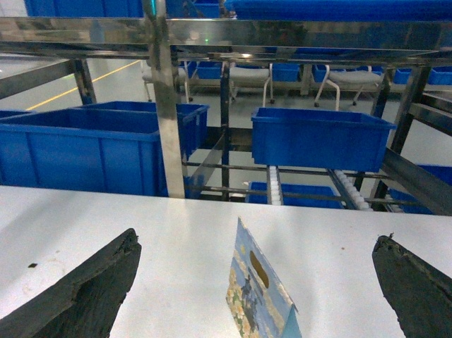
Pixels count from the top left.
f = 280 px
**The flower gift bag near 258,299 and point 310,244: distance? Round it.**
Straight-line distance, the flower gift bag near 258,299 to point 310,244: 23 cm.

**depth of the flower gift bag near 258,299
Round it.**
The distance between the lens and the flower gift bag near 258,299 is 31 cm.

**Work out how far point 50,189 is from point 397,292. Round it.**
Point 50,189 and point 397,292 sit about 73 cm from each other.

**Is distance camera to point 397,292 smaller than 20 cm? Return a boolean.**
True

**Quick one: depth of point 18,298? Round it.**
From the viewpoint of this photo, point 18,298 is 41 cm away.

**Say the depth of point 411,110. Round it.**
Point 411,110 appears at a camera distance of 109 cm.

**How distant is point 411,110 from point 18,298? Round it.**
The vector from point 18,298 to point 411,110 has a length of 129 cm.

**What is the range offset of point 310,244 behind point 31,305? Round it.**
The range offset of point 310,244 beyond point 31,305 is 44 cm.

